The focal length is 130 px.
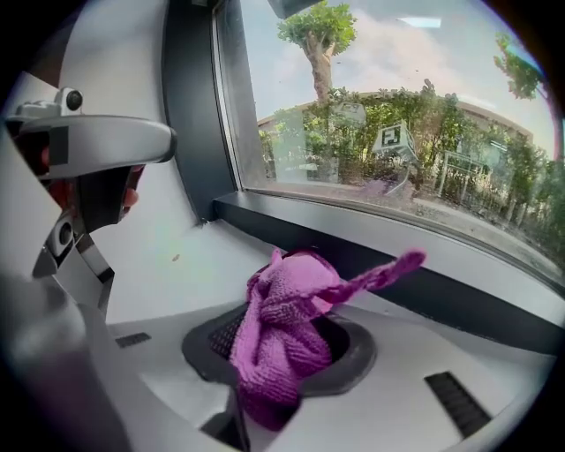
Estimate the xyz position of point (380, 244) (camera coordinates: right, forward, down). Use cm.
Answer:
(8.8, 10.4, 1.3)

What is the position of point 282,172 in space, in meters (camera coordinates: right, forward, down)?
(-0.002, 0.254, -0.114)

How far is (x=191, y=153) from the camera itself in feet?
0.728

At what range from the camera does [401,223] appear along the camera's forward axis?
12.3cm

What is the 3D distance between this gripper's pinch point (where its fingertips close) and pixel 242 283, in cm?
6.6

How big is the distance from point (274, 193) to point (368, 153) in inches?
7.26

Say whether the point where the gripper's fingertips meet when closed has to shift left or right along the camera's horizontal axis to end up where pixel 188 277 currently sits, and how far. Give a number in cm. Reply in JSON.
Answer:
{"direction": "left", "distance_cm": 13.5}

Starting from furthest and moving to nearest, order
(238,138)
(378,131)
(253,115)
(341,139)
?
(238,138) → (253,115) → (341,139) → (378,131)

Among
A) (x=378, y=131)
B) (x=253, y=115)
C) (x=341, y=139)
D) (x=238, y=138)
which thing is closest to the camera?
(x=378, y=131)

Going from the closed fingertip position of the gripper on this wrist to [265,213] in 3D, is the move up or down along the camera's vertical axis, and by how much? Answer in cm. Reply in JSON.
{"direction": "up", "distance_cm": 7.6}

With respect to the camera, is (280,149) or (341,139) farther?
(280,149)

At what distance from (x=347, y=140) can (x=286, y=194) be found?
139 mm

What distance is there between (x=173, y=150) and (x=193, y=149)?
55 millimetres

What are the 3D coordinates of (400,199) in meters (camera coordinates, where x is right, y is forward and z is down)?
(0.149, 0.135, -0.038)

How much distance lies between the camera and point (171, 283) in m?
0.159

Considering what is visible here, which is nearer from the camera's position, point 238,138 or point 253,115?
point 253,115

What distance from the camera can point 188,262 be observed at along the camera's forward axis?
0.197 metres

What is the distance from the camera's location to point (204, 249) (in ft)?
0.731

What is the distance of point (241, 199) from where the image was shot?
0.849 ft

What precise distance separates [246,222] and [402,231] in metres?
0.221

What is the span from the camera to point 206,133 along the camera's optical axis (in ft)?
0.751

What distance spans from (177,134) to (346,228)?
33.6 cm

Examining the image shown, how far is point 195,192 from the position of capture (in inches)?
10.09

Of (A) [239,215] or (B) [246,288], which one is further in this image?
(A) [239,215]

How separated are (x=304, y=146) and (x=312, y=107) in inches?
2.49

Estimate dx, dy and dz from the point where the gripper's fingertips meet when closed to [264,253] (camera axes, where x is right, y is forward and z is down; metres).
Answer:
(-0.021, 0.088, -0.017)

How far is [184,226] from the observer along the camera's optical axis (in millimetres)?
293
